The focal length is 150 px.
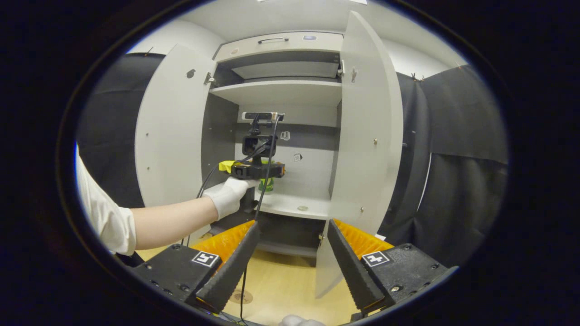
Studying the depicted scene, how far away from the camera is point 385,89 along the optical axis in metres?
0.11

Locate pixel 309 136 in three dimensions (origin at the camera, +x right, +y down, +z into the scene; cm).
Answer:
(8.1, -14.7, 60.9)

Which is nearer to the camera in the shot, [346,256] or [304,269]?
[346,256]

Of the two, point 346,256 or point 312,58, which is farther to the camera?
point 312,58

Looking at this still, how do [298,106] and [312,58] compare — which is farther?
[298,106]

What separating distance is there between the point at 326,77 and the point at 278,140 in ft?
1.42

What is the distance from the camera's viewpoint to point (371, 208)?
0.466 feet

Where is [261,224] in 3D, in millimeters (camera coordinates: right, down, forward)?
(-142, 319, 645)

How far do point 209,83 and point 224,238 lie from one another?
0.58 metres

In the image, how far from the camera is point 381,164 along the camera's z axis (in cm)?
13.2

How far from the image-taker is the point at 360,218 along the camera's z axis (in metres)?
0.17

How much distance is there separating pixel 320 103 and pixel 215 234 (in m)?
0.79

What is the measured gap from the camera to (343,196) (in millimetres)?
283

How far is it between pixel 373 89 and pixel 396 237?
1271 mm

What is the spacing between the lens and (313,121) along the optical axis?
1.947ft

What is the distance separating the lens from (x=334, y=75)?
0.53 m

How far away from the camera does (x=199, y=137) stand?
0.43 meters

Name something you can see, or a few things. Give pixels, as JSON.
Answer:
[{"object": "bottle", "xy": [268, 185]}, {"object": "handle", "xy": [274, 40]}, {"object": "round brown coaster", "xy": [238, 296]}]
